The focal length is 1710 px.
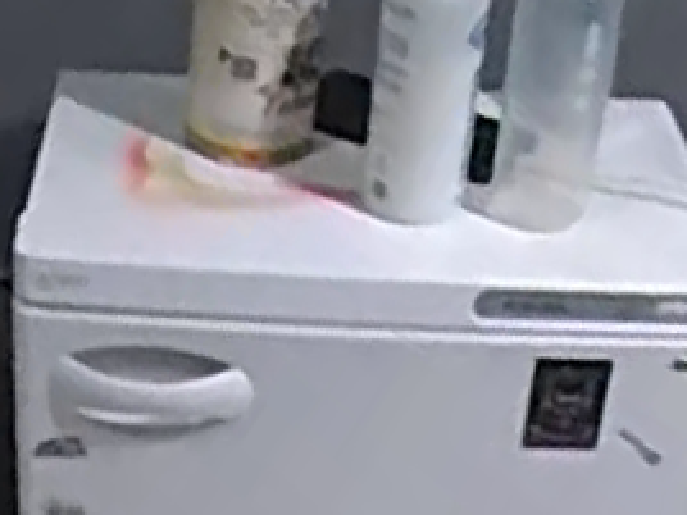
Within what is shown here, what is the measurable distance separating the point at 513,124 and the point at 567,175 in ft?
0.158

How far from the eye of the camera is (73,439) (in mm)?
1078

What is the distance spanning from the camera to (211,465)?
1.094 meters

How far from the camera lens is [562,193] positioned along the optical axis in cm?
112.5

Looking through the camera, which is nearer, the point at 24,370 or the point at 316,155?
the point at 24,370

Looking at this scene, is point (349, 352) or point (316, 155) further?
point (316, 155)

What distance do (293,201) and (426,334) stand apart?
0.454 feet

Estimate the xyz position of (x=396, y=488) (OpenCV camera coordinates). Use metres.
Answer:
(0.034, 0.150, 1.109)

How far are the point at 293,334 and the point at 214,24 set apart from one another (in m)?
0.233

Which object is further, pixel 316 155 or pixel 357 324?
pixel 316 155

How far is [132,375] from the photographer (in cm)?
106.8

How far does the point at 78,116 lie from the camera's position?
1206 millimetres

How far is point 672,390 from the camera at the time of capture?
3.544 ft

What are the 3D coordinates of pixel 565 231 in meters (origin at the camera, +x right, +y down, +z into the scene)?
(0.144, -0.016, 1.128)

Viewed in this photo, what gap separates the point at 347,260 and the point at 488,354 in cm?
10.7

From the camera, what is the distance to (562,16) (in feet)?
3.465

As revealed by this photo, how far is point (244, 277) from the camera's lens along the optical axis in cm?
103.9

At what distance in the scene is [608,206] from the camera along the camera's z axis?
44.35 inches

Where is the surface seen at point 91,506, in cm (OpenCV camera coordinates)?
(-16.5, 16.3, 110.8)

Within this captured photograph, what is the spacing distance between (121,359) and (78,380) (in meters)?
0.030

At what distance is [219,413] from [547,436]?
8.23 inches
